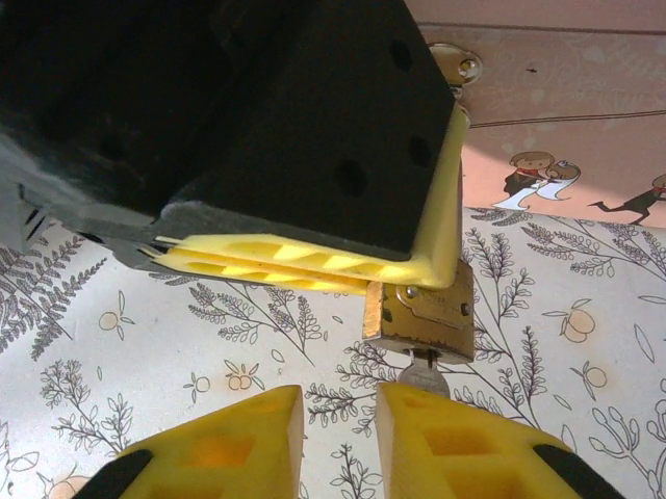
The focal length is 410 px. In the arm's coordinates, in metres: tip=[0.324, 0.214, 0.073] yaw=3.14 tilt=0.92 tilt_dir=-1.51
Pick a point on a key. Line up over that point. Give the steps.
Key: at (421, 378)
Where the gripper would land: (354, 424)
Error right in the picture: about 0.019 m
Error up in the picture: about 0.005 m
Picture right, in the arm's axes = (cos(yaw), sin(yaw)) = (cos(3.14), sin(3.14)) = (-1.000, 0.002)
Picture up, in the arm's axes = (-sin(yaw), cos(yaw)) = (-0.002, -1.000)
Move = error right * picture right + error up * picture up = 0.019 * (-1.000, 0.002) + 0.005 * (-0.002, -1.000) = (-0.019, -0.005) m
Target = tip + move = (0.324, 0.214) + (-0.019, -0.005) = (0.305, 0.209) m
Length of the move = sqrt((-0.019)^2 + (-0.005)^2) = 0.01965 m
Lined up already (within 0.02 m)? 0.01965 < 0.02, so yes
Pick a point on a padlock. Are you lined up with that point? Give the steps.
Padlock: at (421, 317)
Where the gripper would land: (354, 424)
Error right in the picture: about 0.020 m
Error up in the picture: about 0.018 m
Picture right, in the arm's axes = (cos(yaw), sin(yaw)) = (cos(3.14), sin(3.14)) = (-1.000, 0.002)
Picture up, in the arm's axes = (-sin(yaw), cos(yaw)) = (-0.002, -1.000)
Move = error right * picture right + error up * picture up = 0.020 * (-1.000, 0.002) + 0.018 * (-0.002, -1.000) = (-0.020, -0.018) m
Target = tip + move = (0.324, 0.214) + (-0.020, -0.018) = (0.304, 0.196) m
Length of the move = sqrt((-0.020)^2 + (-0.018)^2) = 0.027 m
Lined up (within 0.02 m)? 0.027 >= 0.02, so no
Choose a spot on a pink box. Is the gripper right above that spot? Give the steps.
Pink box: at (562, 94)
Where the gripper would land: (354, 424)
Error right in the picture: about 0.071 m
Error up in the picture: about 0.086 m
Picture right, in the arm's axes = (cos(yaw), sin(yaw)) = (cos(3.14), sin(3.14)) = (-1.000, 0.002)
Picture up, in the arm's axes = (-sin(yaw), cos(yaw)) = (-0.002, -1.000)
Move = error right * picture right + error up * picture up = 0.071 * (-1.000, 0.002) + 0.086 * (-0.002, -1.000) = (-0.071, -0.086) m
Target = tip + move = (0.324, 0.214) + (-0.071, -0.086) = (0.253, 0.128) m
Length of the move = sqrt((-0.071)^2 + (-0.086)^2) = 0.112 m
Lined up (within 0.02 m)? 0.112 >= 0.02, so no
